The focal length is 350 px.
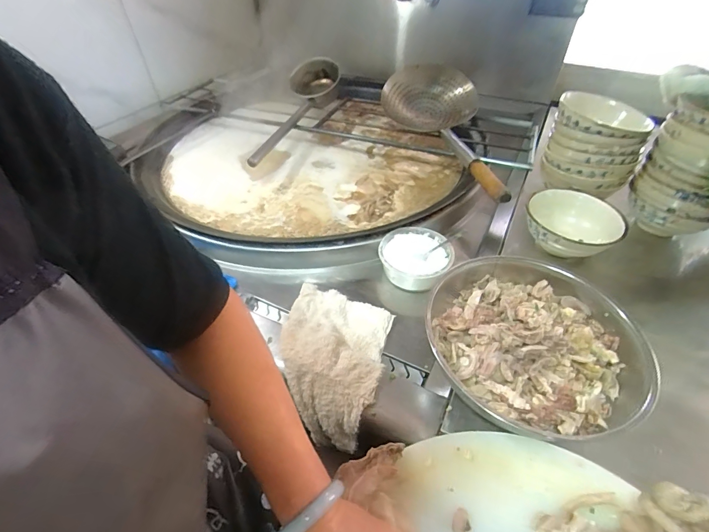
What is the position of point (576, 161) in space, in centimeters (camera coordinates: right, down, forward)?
(34.6, -16.3, 55.0)

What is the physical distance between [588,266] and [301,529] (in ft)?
2.06

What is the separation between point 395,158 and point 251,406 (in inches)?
29.01

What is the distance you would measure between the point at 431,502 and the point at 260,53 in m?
1.22

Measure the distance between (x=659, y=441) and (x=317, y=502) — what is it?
1.322ft

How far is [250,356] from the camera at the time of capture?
32.8 centimetres

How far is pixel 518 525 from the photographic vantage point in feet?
1.15

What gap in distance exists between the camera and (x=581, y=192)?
576 millimetres

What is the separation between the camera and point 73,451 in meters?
0.14

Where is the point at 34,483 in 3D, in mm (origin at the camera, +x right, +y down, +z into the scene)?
(-113, 77, 124)

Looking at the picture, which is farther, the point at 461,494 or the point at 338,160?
the point at 338,160

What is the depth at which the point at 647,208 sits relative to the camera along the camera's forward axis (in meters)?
0.54

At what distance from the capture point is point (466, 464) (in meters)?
0.39

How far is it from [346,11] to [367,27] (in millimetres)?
76

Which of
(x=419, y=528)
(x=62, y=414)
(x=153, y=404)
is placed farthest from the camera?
(x=419, y=528)

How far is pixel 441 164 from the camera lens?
0.85 m

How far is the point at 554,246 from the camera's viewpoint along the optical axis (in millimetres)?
569

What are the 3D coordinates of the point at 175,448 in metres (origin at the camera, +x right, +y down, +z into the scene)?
(-0.106, 0.108, 0.209)

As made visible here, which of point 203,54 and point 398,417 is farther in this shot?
point 203,54

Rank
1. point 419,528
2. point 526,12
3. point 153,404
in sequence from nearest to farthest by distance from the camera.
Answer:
point 153,404, point 419,528, point 526,12

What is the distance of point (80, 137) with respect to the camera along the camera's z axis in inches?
7.64

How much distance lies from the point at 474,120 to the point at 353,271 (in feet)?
1.48
